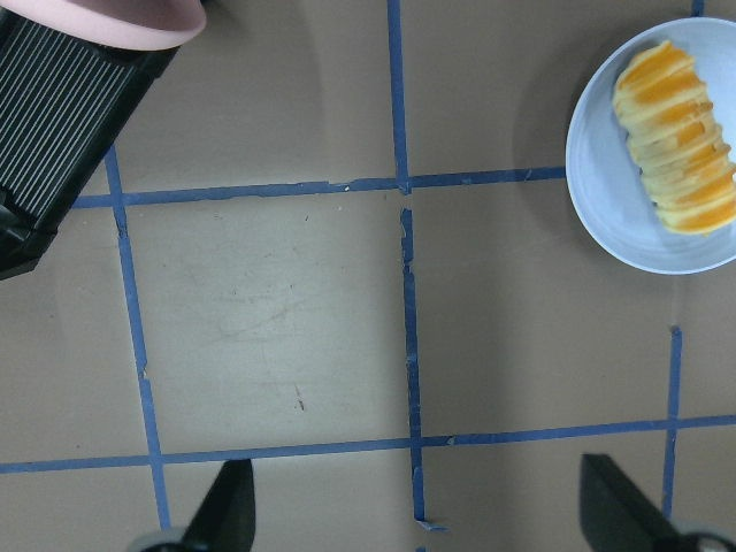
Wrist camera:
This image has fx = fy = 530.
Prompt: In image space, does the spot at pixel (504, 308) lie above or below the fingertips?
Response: above

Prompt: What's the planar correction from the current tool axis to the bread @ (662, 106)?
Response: right: 203 millimeters, then up: 158 millimeters

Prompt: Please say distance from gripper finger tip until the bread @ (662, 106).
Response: 365 millimeters

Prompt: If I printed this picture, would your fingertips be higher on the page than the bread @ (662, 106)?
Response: no

